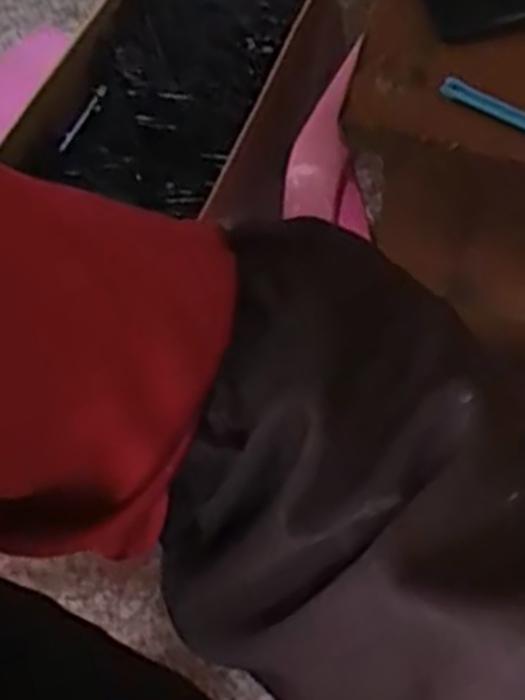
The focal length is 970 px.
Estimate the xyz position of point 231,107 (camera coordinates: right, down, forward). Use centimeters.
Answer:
(-2.4, -18.4, 73.2)

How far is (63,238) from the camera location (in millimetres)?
244

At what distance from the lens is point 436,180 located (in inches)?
20.13

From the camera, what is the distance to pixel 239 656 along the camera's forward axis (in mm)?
260

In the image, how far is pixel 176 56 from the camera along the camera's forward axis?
72.6 centimetres

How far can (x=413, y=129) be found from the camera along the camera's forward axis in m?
0.479

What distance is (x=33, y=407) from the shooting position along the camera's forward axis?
251 mm

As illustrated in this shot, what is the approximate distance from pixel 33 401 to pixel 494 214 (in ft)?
1.128

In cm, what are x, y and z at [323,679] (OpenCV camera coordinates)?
(1.6, 8.2, 25.2)

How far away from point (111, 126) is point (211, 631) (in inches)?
20.91

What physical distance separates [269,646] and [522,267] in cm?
37.2

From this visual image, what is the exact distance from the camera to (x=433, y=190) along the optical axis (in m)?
0.524

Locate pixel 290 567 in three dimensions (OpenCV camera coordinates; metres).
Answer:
(0.008, 0.054, 0.248)

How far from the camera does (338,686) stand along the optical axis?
0.822ft

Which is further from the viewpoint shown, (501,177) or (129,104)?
(129,104)

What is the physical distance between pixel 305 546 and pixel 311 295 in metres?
0.063

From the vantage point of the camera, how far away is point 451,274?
61.0 cm

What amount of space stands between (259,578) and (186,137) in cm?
54.0

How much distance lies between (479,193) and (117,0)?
374 mm
